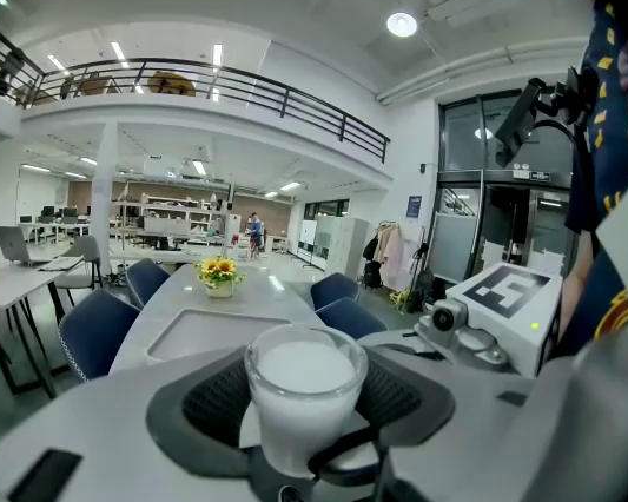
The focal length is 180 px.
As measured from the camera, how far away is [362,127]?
362.5 cm

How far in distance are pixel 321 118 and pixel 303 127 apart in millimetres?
681

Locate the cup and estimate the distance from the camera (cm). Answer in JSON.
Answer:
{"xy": [306, 390], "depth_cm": 6.1}

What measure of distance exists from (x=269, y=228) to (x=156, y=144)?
4.31m

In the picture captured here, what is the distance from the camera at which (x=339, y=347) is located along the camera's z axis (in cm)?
8.3

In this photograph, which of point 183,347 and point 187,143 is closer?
point 183,347

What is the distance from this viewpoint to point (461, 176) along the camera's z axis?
2.83 meters

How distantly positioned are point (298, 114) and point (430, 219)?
10.795 feet

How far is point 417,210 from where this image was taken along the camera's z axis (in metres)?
3.35

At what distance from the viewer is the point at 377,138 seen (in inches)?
152.89

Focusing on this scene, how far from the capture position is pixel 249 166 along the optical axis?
4357 mm

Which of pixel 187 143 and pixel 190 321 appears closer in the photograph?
pixel 190 321

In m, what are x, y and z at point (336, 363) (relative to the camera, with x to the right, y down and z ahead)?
(0.011, 0.053, 0.075)

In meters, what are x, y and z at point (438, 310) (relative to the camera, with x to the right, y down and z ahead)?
(0.096, 0.044, 0.117)

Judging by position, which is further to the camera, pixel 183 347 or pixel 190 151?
pixel 190 151

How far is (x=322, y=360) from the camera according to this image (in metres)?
0.08

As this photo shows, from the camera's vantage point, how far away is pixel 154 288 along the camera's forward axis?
690mm

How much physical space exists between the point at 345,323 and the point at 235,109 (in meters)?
3.18
